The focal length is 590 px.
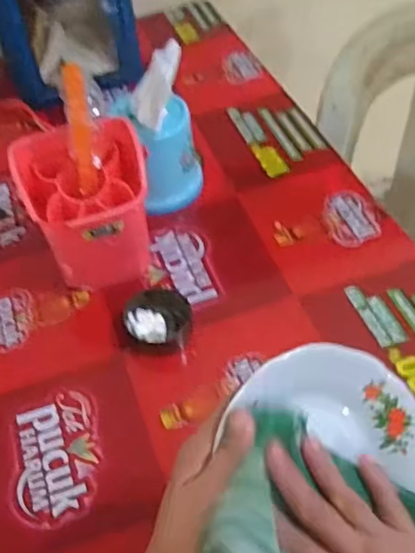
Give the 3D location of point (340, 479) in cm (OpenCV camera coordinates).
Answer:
(8.2, 12.7, 35.4)

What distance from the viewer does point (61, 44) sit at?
3.638 ft

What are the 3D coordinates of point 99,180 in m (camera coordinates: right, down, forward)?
(-0.138, -0.117, 0.765)

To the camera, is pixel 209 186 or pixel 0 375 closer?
pixel 0 375

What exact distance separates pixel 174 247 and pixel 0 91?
649 millimetres

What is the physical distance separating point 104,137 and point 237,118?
14.74 inches

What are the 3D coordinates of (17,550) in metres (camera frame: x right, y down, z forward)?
(-0.197, 0.284, 0.567)

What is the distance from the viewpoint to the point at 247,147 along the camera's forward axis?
1.010 m

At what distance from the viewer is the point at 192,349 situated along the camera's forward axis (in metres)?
0.730

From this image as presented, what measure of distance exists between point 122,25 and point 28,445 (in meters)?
0.758

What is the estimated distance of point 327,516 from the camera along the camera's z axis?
1.104ft

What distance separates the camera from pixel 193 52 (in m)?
1.236

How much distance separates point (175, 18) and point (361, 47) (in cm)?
47.4

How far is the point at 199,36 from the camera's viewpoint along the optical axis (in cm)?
128.6

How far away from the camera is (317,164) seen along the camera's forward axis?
97.2 centimetres

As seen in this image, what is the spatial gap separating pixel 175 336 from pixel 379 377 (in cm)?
37.9

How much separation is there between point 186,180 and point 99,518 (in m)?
0.503

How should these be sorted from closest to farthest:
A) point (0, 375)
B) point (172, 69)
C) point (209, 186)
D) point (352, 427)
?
point (352, 427)
point (0, 375)
point (172, 69)
point (209, 186)

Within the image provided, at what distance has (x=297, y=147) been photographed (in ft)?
3.330

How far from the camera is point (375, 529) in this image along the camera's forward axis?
343mm

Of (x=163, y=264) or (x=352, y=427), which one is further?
(x=163, y=264)

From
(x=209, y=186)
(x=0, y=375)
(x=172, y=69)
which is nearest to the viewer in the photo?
(x=0, y=375)
